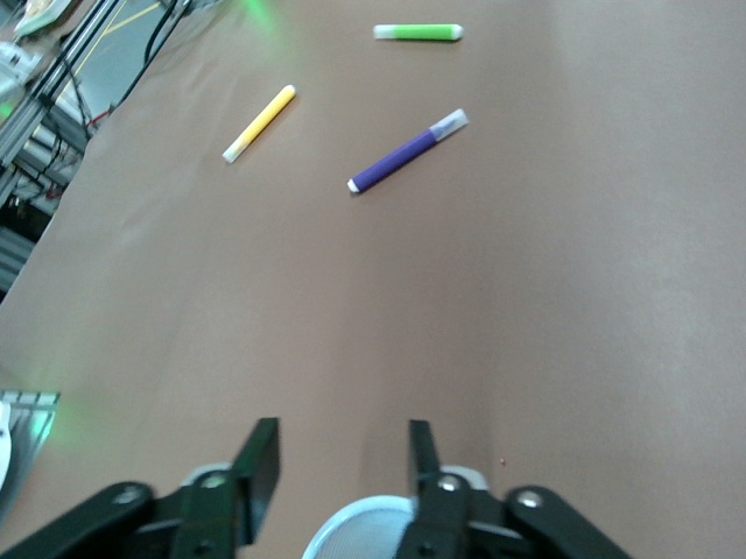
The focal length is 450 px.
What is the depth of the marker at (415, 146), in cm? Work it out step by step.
Actual span ≈ 13.4 cm
Opposite edges: (349, 189), (466, 114)
Apparent span = √((466 − 349)² + (189 − 114)²) = 139 px
Distance from the camera = focal length × actual span ÷ apparent span = 450 × 13.4 ÷ 139 = 43.4 cm
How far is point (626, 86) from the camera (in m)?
0.377
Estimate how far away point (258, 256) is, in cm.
47.8
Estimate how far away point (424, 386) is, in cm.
32.5
